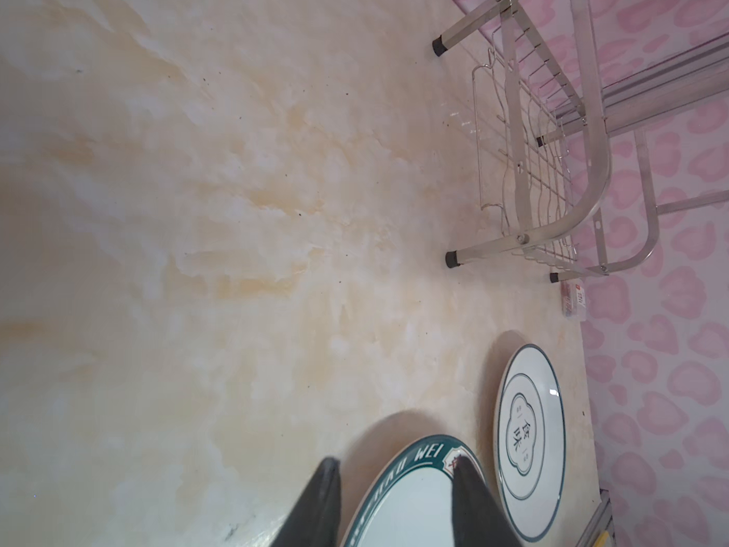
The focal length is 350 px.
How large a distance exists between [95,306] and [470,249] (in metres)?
0.282

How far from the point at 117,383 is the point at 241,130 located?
0.465ft

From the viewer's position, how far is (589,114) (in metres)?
0.257

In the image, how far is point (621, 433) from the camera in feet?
2.096

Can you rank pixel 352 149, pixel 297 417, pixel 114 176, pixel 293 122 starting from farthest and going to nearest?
pixel 352 149, pixel 293 122, pixel 297 417, pixel 114 176

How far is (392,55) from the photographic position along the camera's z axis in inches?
13.12

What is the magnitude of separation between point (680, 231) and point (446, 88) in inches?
21.21

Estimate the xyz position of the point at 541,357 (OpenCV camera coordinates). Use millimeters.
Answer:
(235, 104, 438)

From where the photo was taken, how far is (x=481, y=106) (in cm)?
45.5

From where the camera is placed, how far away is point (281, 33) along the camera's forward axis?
9.79 inches

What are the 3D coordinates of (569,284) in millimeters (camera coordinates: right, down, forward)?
(364, 19, 584)

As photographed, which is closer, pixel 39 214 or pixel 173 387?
pixel 39 214

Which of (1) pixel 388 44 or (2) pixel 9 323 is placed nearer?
(2) pixel 9 323

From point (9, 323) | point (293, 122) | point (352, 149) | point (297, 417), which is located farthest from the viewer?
point (352, 149)

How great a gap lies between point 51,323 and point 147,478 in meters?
0.074

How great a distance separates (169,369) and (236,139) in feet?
0.412

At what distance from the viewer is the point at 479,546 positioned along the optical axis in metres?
0.063

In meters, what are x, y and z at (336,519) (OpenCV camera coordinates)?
(-0.007, 0.058, 0.087)

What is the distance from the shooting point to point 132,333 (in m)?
0.169

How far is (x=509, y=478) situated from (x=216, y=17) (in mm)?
463

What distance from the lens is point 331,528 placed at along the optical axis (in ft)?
0.260

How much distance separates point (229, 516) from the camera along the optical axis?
0.607 ft

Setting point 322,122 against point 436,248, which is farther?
point 436,248
